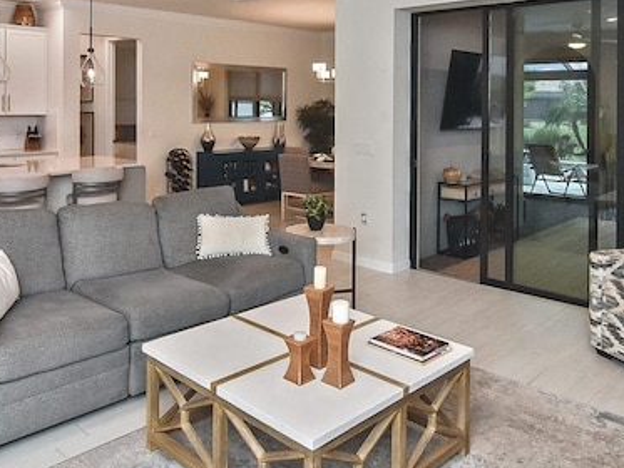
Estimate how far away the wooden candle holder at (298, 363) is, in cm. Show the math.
Edge pixels: (297, 334), (298, 385)
Actual span ≈ 18.6 cm
Span in the image = √((298 − 297)² + (385 − 334)²) = 51 px
Focal length ≈ 630 px
Distance from the camera = focal length × actual span ÷ span in the image = 630 × 18.6 ÷ 51 = 229.8 cm
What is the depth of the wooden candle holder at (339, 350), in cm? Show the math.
Edge pixels: (339, 323), (338, 389)
Actual span ≈ 23.9 cm
Span in the image = √((339 − 338)² + (389 − 323)²) = 66 px
Distance from the camera = focal length × actual span ÷ span in the image = 630 × 23.9 ÷ 66 = 228.1 cm
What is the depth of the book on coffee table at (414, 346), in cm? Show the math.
Edge pixels: (369, 340), (449, 345)
Actual span ≈ 34.0 cm
Span in the image = √((449 − 369)² + (345 − 340)²) = 80 px
Distance from the camera = focal length × actual span ÷ span in the image = 630 × 34.0 ÷ 80 = 267.8 cm
